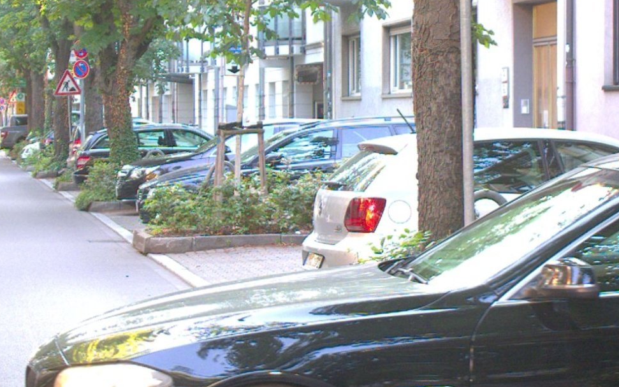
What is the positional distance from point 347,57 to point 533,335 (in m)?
45.5

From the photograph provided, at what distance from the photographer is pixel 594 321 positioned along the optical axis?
23.8 ft

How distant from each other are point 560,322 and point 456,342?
13.5 inches

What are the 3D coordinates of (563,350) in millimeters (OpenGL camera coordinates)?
(835, -512, -7233)

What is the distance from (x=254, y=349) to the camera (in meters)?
7.30

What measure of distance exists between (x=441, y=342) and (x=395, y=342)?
0.50 ft

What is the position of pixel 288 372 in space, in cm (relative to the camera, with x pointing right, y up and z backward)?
(-7, -58, -713)

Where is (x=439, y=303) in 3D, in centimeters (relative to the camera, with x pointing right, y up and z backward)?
(44, -37, -736)

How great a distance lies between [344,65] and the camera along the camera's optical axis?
190 ft

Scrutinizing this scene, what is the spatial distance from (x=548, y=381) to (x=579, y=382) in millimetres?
102

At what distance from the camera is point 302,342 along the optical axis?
7.28 metres

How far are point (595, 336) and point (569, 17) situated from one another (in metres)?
28.9

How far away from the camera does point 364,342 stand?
23.7ft

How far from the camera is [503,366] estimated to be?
23.7 ft

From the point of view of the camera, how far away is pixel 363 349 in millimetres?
7227

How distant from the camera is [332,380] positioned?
7.14 m

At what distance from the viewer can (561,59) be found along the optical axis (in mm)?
34999
